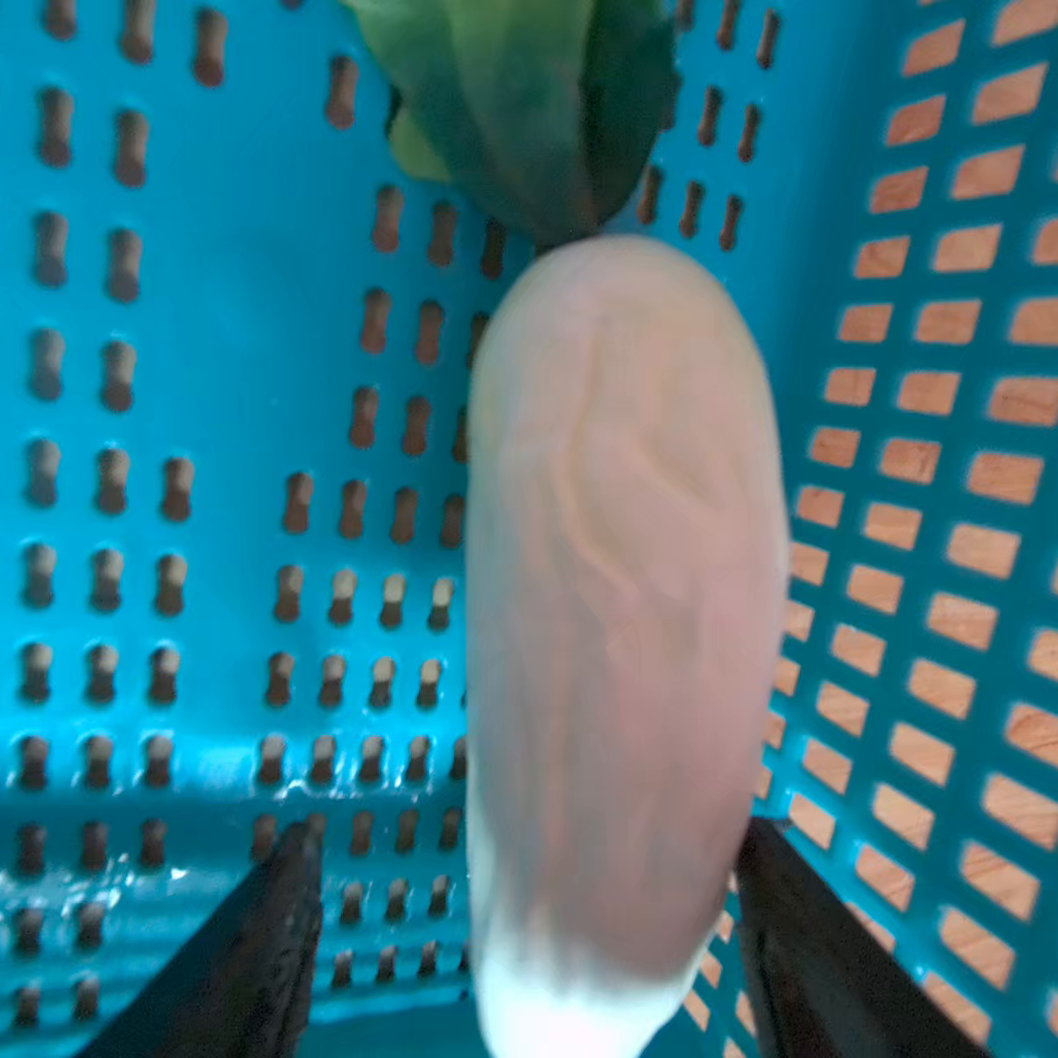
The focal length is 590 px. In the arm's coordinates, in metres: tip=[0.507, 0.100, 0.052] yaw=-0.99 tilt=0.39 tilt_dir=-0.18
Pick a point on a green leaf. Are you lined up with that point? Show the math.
Green leaf: pixel (528, 111)
Where the gripper would land: (522, 849)
Gap right in the image: about 0.003 m
Gap up in the image: about 0.102 m
Image right, in the arm's axes = (cos(yaw), sin(yaw)) = (cos(-0.99), sin(-0.99)) = (0.549, -0.836)
Image up, in the arm's axes = (-sin(yaw), cos(yaw)) = (0.836, 0.549)
Move = gap right * image right + gap up * image up = 0.003 * (0.549, -0.836) + 0.102 * (0.836, 0.549) = (0.087, 0.053) m
Target = tip + move = (0.507, 0.100) + (0.087, 0.053) = (0.594, 0.153) m
Length of the move = sqrt(0.087^2 + 0.053^2) = 0.102 m
Lined up (within 0.02 m)? 0.102 >= 0.02, so no
